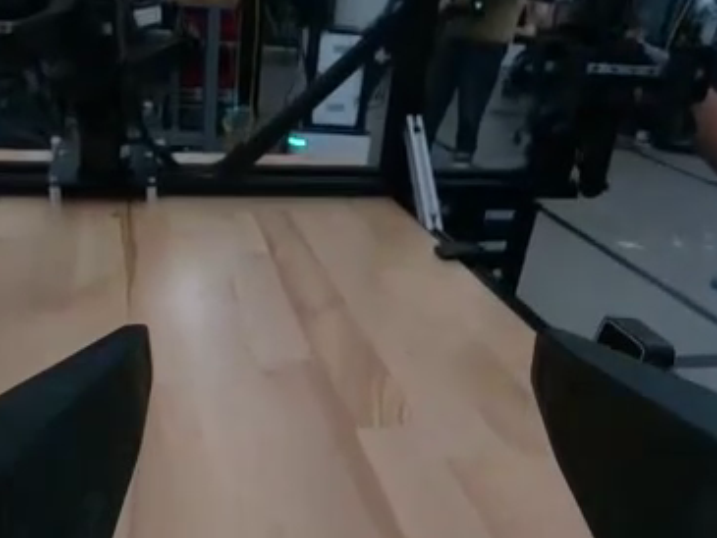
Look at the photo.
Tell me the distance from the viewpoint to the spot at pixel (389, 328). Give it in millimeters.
535
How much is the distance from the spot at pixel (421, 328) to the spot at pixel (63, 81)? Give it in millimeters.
457
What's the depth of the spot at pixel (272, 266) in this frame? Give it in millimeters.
613
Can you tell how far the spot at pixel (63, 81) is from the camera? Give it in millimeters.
649
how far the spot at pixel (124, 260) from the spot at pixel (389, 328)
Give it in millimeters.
258
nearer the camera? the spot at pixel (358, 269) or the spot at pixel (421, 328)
spot at pixel (421, 328)
